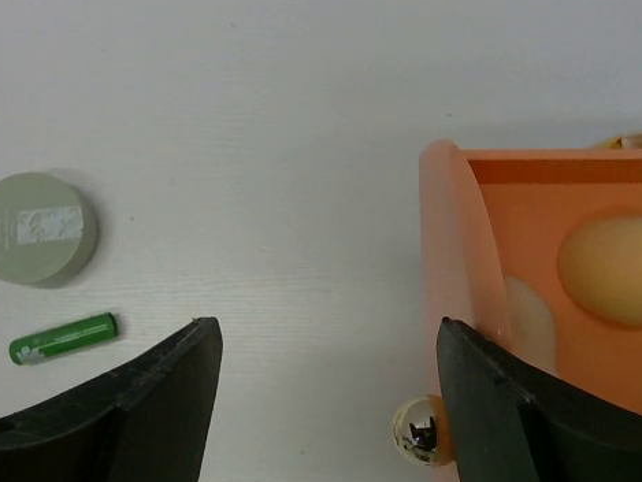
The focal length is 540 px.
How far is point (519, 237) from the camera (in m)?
0.21
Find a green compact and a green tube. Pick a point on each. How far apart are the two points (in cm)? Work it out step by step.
Green compact: at (33, 227), depth ≈ 35.4 cm
Green tube: at (60, 337), depth ≈ 35.4 cm
Difference in the image plane ≈ 7.5 cm
Depth difference = 35.4 - 35.4 = 0.0 cm
Distance = sqrt(difference in the image plane^2 + depth difference^2) = sqrt(7.5^2 + 0.0^2) = 7.5 cm
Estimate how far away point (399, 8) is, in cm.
42.0
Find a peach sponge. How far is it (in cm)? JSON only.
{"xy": [641, 271], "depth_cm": 18.0}
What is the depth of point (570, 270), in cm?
20.2
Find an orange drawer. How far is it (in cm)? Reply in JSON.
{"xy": [448, 230], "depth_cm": 17.3}
